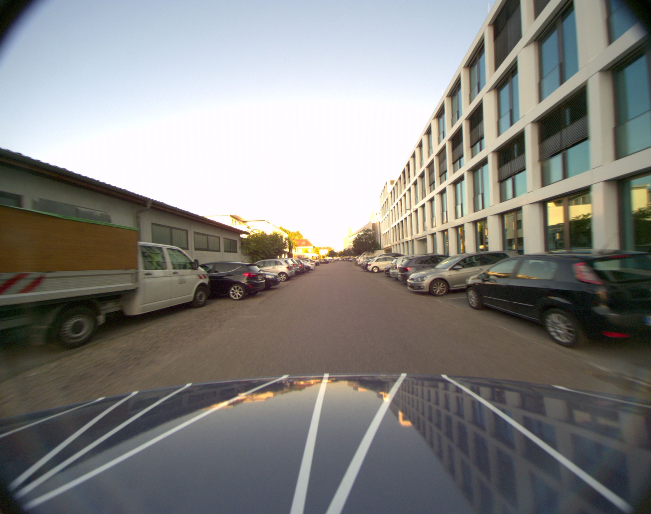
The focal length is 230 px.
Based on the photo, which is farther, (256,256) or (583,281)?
(256,256)

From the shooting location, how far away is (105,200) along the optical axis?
7456mm

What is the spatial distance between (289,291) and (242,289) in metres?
3.17

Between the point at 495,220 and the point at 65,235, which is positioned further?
the point at 495,220

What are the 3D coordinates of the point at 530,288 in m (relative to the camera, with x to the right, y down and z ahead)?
(3.83, 0.55, 4.29)

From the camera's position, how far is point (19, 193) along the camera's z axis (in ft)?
17.6

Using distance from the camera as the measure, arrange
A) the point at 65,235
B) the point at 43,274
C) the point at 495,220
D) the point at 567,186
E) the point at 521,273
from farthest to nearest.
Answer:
1. the point at 495,220
2. the point at 567,186
3. the point at 521,273
4. the point at 65,235
5. the point at 43,274

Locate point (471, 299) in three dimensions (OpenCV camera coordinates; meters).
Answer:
(3.88, 1.08, 6.13)

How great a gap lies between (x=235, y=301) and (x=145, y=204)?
493 centimetres

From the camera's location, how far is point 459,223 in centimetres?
1639

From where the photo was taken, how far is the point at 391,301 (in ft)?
27.1

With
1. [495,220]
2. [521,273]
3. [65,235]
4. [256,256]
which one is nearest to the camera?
[65,235]

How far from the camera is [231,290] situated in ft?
27.4

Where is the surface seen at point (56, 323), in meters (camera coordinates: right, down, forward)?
(-4.25, 1.00, 3.59)

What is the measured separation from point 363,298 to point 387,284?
4.67 meters

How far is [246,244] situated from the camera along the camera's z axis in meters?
19.3

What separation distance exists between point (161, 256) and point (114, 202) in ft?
13.3

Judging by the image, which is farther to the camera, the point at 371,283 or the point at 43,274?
the point at 371,283

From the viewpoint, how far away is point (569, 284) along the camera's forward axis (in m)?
3.56

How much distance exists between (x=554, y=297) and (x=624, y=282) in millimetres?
782

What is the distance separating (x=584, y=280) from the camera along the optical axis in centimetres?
348

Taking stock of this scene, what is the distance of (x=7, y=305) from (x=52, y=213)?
183 inches

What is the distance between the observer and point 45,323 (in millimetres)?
3376
